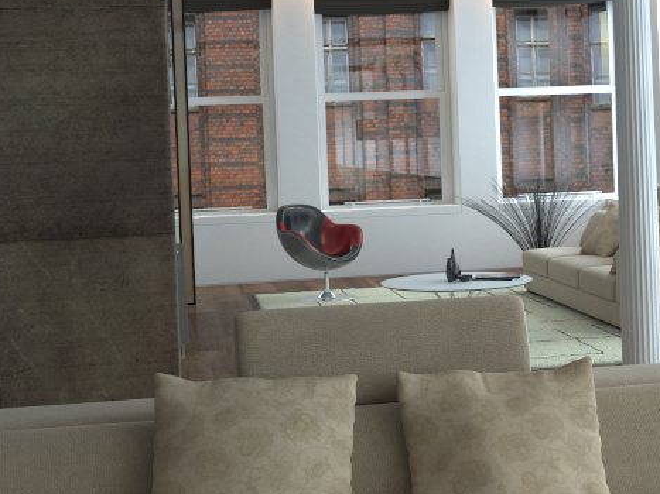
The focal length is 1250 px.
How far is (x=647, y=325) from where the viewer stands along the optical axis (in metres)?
5.56

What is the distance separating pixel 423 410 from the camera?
3.21 meters

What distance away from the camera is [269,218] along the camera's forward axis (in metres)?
12.4

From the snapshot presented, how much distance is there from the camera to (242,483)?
9.86ft

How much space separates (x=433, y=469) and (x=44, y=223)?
2889 millimetres

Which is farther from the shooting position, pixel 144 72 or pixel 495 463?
pixel 144 72

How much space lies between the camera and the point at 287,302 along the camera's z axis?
1072 cm

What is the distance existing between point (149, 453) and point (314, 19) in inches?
389

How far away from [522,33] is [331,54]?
6.67 ft

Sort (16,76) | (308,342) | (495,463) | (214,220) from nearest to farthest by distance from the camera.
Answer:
(495,463) < (308,342) < (16,76) < (214,220)

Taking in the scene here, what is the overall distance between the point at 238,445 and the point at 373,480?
0.38 meters

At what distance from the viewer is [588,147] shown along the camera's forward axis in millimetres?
13098

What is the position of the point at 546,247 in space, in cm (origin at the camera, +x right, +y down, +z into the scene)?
(199, 1, 1147)

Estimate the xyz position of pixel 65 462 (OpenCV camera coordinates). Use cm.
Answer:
(-65, 53, 316)

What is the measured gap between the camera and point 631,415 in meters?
3.33

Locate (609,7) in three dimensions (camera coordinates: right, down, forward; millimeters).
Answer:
(2968, -2538, 13037)

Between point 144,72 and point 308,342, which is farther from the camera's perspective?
point 144,72

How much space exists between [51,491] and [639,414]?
4.98 ft

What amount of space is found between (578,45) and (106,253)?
8.58 meters

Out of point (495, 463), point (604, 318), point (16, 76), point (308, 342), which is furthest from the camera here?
point (604, 318)

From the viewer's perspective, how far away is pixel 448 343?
3.36 metres

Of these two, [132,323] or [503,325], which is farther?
[132,323]

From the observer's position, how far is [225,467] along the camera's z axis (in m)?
3.02
